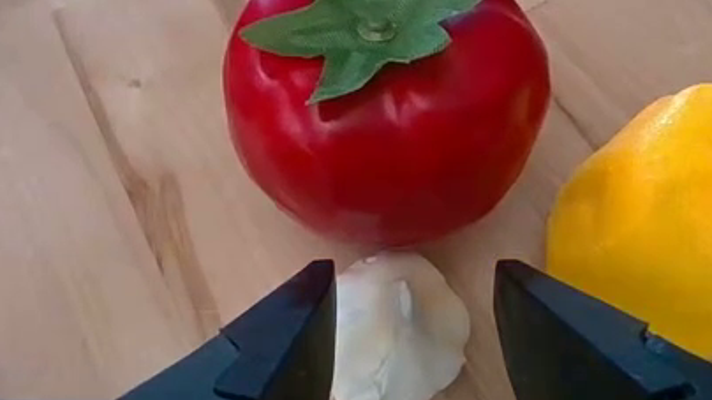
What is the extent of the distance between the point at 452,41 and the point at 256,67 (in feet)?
0.117

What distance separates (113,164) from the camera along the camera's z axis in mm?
163

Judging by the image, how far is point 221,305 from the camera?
14.5 centimetres

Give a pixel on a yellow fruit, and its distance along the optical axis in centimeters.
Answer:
(688,217), 10.4 centimeters

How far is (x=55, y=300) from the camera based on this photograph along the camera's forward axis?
5.80 inches

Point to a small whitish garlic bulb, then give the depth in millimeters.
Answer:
(399,335), 118 millimeters

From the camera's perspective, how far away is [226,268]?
14.9 centimetres

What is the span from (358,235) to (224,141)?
0.063 m

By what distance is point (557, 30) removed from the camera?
17.5 centimetres

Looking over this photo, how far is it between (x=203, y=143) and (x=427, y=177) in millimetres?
84

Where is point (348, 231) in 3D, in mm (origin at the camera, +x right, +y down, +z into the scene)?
(-2, 7, 118)

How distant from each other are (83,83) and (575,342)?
6.28 inches

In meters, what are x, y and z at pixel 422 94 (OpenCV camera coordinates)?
(0.011, -0.018, 0.097)

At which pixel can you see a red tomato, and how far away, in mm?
[388,83], 97 mm

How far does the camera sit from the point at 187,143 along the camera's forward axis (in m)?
0.164

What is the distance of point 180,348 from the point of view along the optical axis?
0.141 metres

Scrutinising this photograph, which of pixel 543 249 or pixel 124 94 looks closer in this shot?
pixel 543 249

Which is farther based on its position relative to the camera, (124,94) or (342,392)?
(124,94)

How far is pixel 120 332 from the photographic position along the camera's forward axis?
0.143 metres

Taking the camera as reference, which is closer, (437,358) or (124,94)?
(437,358)
